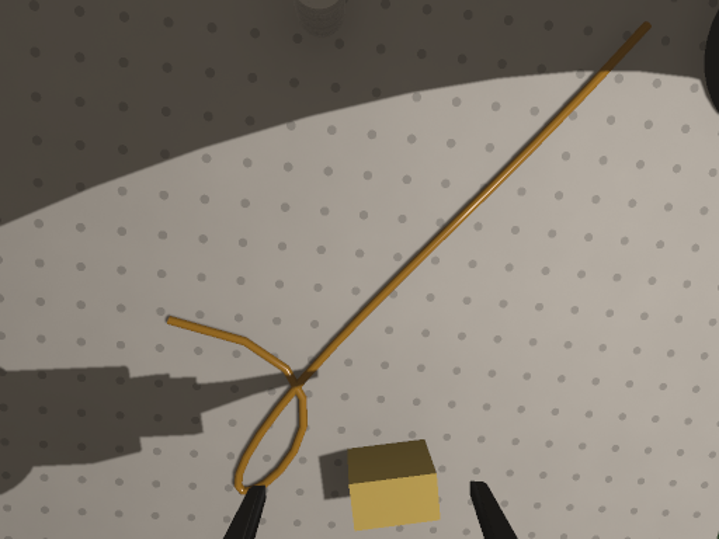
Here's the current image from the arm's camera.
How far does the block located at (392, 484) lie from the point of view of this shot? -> around 0.233 m
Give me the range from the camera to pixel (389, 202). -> around 0.239 m
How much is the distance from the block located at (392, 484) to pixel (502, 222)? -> around 0.146 m
